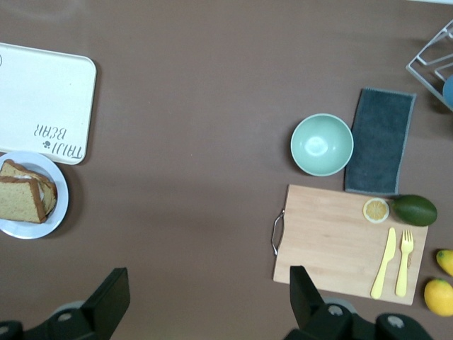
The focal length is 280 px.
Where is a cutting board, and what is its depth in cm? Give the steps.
Pixel: (329, 239)
Edges: (282, 232), (421, 256)
Span in pixels = sqrt((421 - 282)**2 + (256 - 232)**2) = 141 px
Real span ~ 32.4 cm
Depth = focal length * real span / span in pixels = 280 * 32.4 / 141 = 64.3 cm
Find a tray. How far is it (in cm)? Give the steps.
Pixel: (46, 85)
Edges: (36, 151), (49, 51)
Span in pixels = sqrt((49 - 36)**2 + (151 - 51)**2) = 101 px
Real span ~ 24.9 cm
Depth = focal length * real span / span in pixels = 280 * 24.9 / 101 = 69.0 cm
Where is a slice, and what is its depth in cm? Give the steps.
Pixel: (21, 203)
Edges: (23, 179), (23, 220)
Span in pixels = 220 - 179 = 41 px
Real span ~ 9.9 cm
Depth = focal length * real span / span in pixels = 280 * 9.9 / 41 = 67.6 cm
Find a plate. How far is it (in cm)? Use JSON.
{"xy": [35, 162], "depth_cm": 65.9}
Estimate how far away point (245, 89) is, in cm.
63.8
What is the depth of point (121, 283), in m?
0.139
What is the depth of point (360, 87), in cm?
62.0
